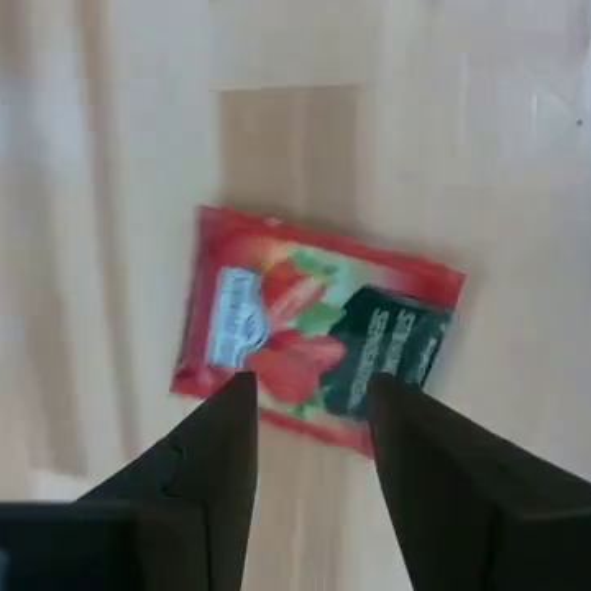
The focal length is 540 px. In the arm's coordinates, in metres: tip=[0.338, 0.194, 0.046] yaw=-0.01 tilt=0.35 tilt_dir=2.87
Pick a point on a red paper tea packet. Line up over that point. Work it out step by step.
Red paper tea packet: pixel (320, 311)
Going straight down, the gripper lands at: (345, 334)
Offset right in the picture ≈ -0.007 m
Offset up in the picture ≈ 0.006 m
Picture right, in the arm's axes = (cos(yaw), sin(yaw)) = (cos(-0.01), sin(-0.01)) = (1.000, -0.010)
Picture up, in the arm's axes = (-sin(yaw), cos(yaw)) = (0.010, 1.000)
Move = offset right * picture right + offset up * picture up = -0.007 * (1.000, -0.010) + 0.006 * (0.010, 1.000) = (-0.007, 0.006) m
New position = tip + move = (0.338, 0.194) + (-0.007, 0.006) = (0.331, 0.200) m
Length of the move = sqrt((-0.007)^2 + 0.006^2) = 0.009 m
Lined up before the move (within 0.02 m)? 0.009 < 0.02, so yes
